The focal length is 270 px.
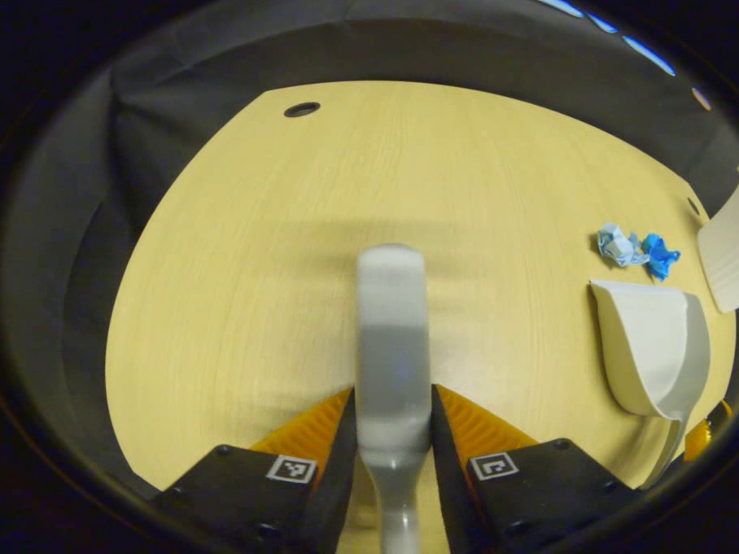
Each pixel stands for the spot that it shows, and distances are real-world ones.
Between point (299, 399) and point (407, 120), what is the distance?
14.99 inches

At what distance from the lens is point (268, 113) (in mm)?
338

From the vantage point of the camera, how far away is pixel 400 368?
12.5cm

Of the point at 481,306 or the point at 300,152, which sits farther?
the point at 300,152

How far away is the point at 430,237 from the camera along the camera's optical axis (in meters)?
0.222

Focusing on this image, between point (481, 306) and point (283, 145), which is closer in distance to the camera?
point (481, 306)

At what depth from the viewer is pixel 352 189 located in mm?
247

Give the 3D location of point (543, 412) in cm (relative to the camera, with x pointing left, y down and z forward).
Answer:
(-14.2, 13.0, 15.3)

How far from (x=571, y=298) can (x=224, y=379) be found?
323 mm

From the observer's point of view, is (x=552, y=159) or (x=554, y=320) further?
(x=552, y=159)

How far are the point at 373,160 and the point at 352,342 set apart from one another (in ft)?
0.708

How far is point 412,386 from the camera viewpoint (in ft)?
0.396

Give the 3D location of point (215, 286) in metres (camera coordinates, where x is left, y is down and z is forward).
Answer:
(0.146, 0.010, 0.216)

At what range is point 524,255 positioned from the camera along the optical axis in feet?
0.687

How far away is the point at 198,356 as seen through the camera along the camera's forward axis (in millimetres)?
190

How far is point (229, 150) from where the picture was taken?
0.991ft

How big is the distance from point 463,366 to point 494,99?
488mm

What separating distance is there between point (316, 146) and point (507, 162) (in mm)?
236

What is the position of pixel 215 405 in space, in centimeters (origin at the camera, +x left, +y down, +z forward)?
(13.7, 12.5, 17.2)

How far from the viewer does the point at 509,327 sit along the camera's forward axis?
0.186 m

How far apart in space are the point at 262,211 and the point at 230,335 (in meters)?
0.142
